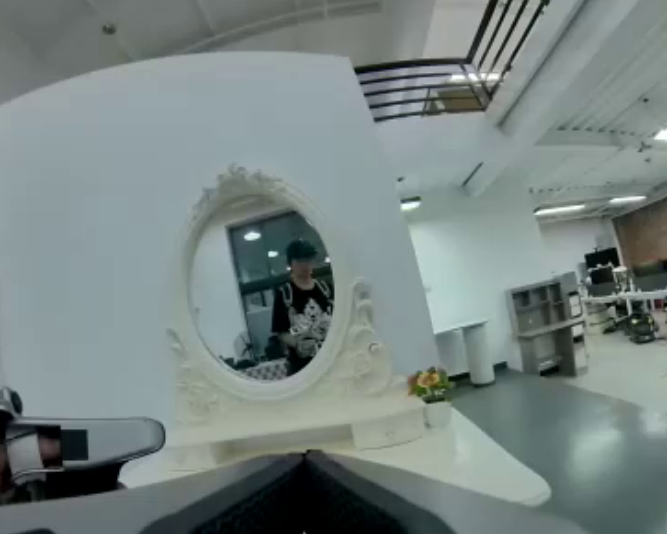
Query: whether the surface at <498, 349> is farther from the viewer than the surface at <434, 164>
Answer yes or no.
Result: yes
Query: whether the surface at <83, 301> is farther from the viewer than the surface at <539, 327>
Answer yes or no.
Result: no
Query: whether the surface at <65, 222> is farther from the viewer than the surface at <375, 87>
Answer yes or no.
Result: no
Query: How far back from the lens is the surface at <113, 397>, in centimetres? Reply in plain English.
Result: 63 cm or so.
